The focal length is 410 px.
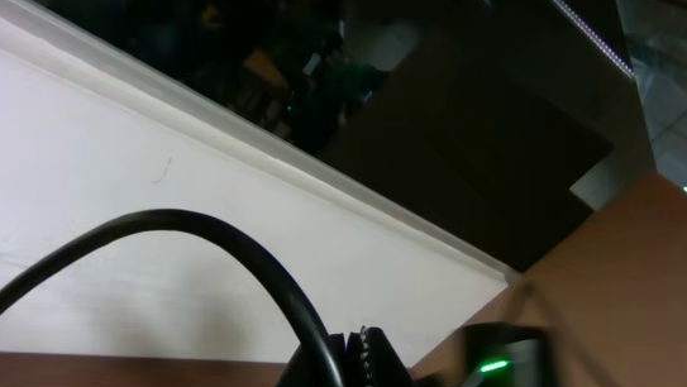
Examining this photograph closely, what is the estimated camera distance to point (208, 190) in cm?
44.9

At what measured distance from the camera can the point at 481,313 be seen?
1.051 m

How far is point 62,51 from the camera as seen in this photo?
314 mm

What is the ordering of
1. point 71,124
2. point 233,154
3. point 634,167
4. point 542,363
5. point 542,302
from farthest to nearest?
point 634,167 > point 542,302 > point 233,154 > point 71,124 > point 542,363

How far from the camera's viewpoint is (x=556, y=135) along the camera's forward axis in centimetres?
85.3

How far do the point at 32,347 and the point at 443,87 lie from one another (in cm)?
65.6

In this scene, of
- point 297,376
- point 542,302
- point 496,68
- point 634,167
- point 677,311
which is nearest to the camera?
point 297,376

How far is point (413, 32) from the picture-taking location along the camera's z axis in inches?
22.30

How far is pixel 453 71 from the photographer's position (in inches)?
25.02

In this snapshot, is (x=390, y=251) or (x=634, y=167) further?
(x=634, y=167)

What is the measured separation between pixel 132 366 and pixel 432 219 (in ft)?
1.884

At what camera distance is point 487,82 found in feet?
2.231

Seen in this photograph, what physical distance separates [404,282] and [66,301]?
53.9 cm

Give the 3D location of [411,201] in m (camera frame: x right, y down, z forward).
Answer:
(0.128, 0.016, 0.773)

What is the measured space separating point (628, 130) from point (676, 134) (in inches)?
8.41

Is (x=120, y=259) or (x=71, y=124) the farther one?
(x=120, y=259)

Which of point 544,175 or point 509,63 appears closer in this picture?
point 509,63

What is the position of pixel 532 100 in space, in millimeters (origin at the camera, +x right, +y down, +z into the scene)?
(347, -171, 755)

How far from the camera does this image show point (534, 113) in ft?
2.554

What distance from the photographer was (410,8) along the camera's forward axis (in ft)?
1.788

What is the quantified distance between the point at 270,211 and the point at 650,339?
0.810 meters

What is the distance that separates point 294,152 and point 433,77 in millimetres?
255

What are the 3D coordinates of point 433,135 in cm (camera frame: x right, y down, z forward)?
(15.2, -9.7, 69.7)
